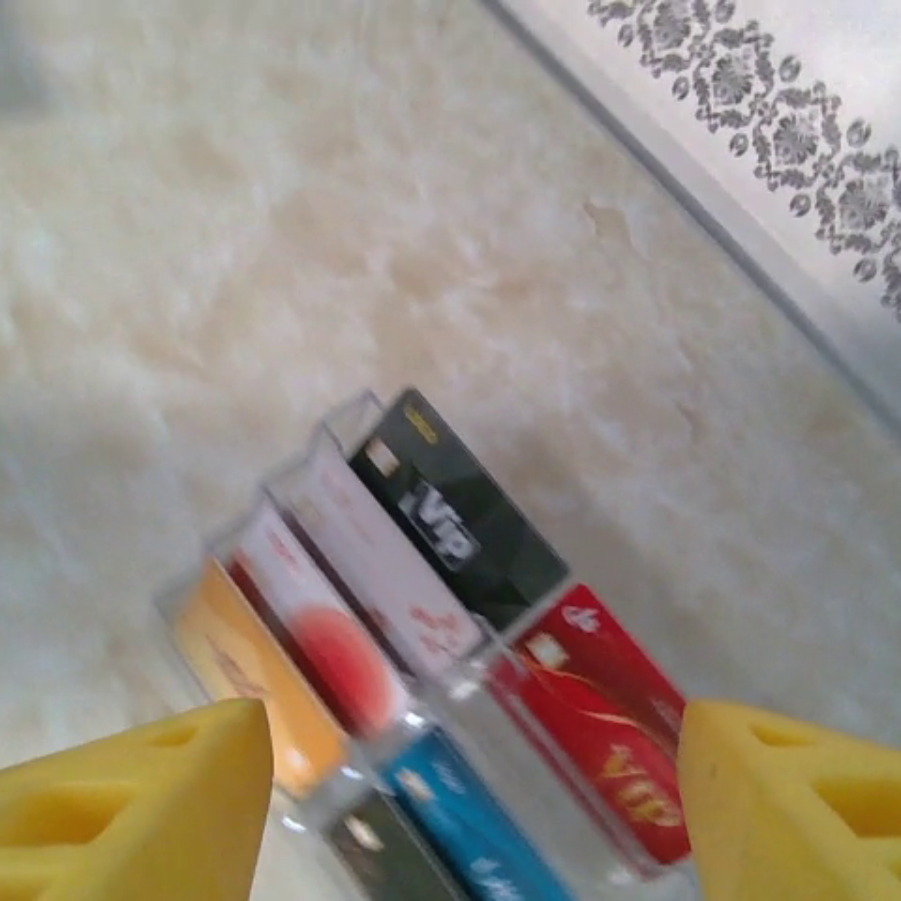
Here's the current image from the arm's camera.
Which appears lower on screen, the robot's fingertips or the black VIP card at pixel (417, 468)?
The robot's fingertips

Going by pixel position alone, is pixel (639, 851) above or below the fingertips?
Below

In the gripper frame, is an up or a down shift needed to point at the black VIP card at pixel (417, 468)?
Down

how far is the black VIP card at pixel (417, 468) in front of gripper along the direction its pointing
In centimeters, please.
16.1 centimeters

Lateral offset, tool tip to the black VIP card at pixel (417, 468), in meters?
Left by 0.019 meters

